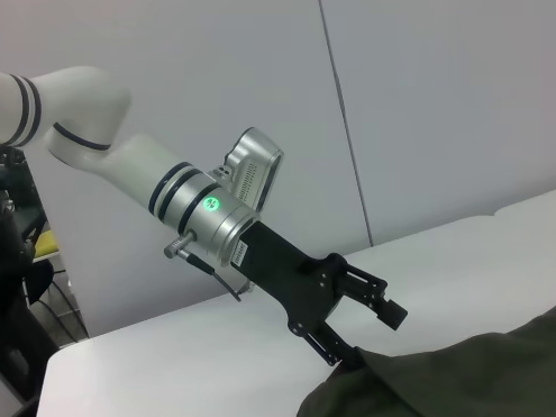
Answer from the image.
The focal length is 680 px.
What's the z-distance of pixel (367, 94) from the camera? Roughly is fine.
895 millimetres
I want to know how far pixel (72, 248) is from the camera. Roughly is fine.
889 millimetres
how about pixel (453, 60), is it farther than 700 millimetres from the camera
yes
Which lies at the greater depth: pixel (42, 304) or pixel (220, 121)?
pixel (42, 304)
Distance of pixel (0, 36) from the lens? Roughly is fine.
793 millimetres
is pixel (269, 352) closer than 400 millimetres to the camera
no
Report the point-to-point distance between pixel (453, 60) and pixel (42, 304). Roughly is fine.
1956 millimetres
